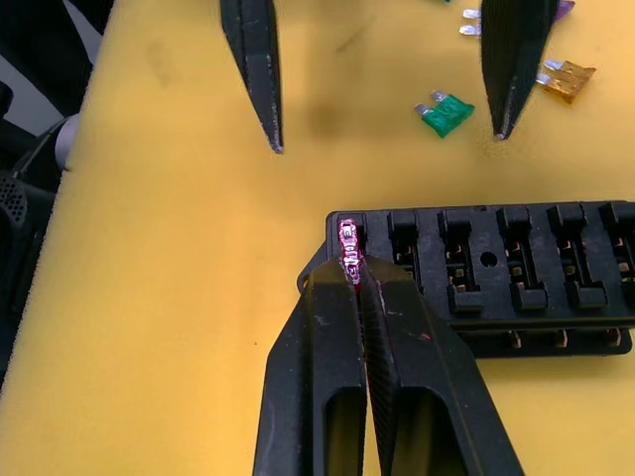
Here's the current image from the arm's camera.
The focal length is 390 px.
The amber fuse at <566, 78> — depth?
16.4 cm
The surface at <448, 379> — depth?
6.1 cm
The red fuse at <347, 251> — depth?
10.5 cm
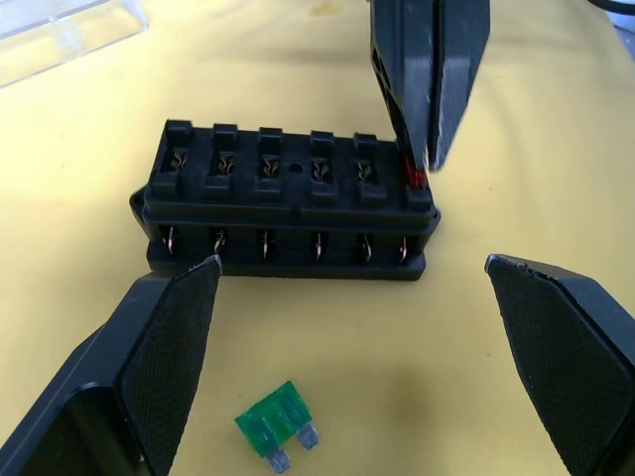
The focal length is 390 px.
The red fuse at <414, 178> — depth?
12.2 cm
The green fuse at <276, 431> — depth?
10.4 cm
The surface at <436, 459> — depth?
10.4 cm
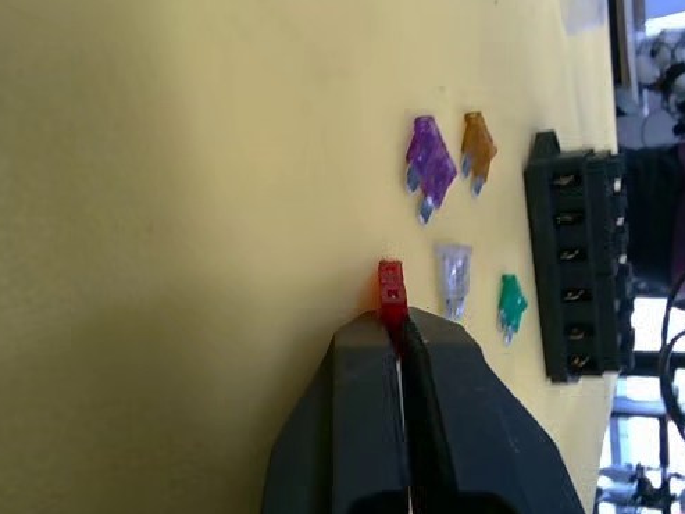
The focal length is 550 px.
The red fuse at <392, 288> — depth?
10.4 cm
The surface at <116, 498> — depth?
6.2 cm
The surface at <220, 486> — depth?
7.3 cm
